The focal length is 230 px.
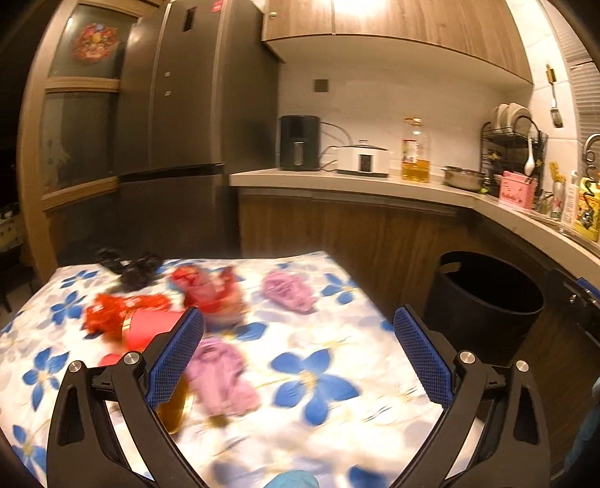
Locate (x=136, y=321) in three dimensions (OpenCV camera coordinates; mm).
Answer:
(-178, 84, 201)

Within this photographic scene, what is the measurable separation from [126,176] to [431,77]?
6.045ft

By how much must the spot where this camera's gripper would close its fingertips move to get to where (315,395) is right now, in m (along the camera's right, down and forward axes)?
(0.018, 0.119, 0.073)

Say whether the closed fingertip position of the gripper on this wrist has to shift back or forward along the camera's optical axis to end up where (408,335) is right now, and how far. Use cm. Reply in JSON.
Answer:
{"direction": "back", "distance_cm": 3.9}

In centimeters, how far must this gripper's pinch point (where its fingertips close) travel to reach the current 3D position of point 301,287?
23.9

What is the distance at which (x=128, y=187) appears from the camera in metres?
0.948

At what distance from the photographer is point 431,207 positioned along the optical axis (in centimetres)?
76.7

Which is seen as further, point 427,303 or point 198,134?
point 198,134

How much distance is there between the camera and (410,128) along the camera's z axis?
972 mm

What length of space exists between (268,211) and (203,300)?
2.360 ft

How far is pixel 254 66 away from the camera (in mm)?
886

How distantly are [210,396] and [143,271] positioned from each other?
0.288 meters

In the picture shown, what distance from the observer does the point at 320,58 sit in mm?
1075

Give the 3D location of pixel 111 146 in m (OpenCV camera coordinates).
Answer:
(-1.095, -0.582, 0.938)

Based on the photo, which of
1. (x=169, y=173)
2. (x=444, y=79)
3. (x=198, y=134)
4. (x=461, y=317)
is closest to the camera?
(x=461, y=317)

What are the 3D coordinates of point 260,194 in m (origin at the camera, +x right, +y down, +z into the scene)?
(-0.156, -0.210, 0.924)

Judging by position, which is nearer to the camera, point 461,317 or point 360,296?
point 461,317

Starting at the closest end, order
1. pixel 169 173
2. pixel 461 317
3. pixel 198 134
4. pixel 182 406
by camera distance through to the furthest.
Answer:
pixel 182 406 → pixel 461 317 → pixel 198 134 → pixel 169 173

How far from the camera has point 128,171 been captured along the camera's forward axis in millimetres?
911

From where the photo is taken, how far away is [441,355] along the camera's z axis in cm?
6.6

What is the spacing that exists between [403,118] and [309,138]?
1.956ft

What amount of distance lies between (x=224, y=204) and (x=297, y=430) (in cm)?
87.0

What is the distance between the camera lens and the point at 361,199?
0.831 m

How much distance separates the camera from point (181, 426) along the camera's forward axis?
0.148 metres

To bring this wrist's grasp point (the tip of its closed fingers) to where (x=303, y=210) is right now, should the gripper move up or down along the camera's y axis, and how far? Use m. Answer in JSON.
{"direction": "up", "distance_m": 0.173}

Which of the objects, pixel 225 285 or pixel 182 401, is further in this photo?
pixel 225 285

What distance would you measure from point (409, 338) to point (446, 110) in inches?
60.11
